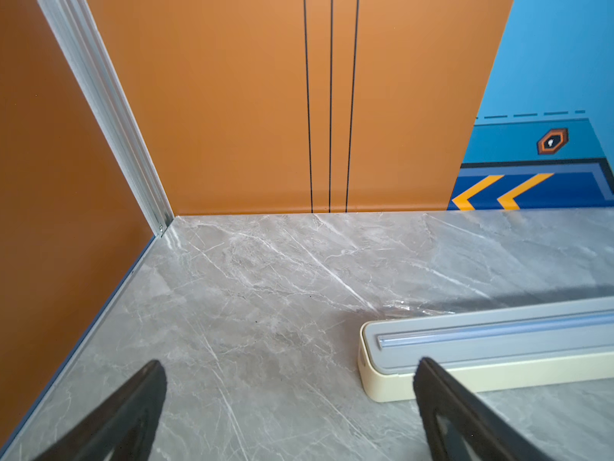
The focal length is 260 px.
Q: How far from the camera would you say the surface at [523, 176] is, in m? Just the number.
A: 0.504
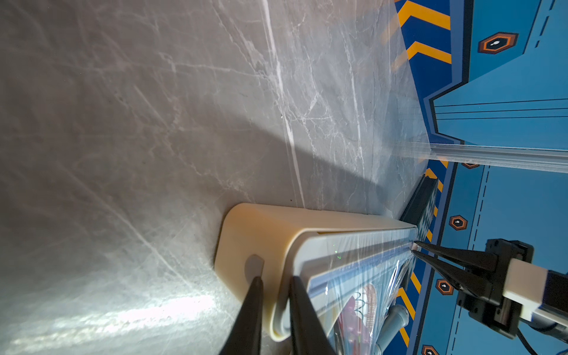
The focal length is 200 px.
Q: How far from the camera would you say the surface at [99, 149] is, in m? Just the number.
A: 0.084
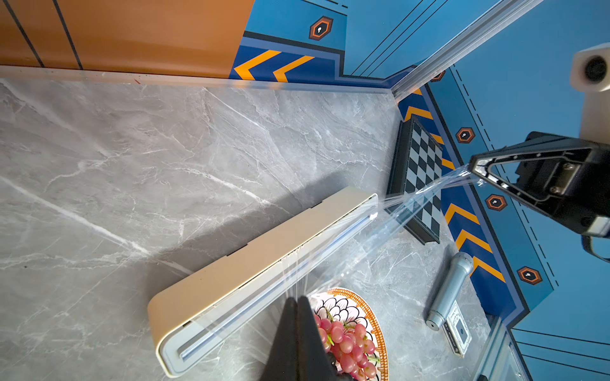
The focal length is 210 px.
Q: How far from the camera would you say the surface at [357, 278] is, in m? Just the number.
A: 0.403
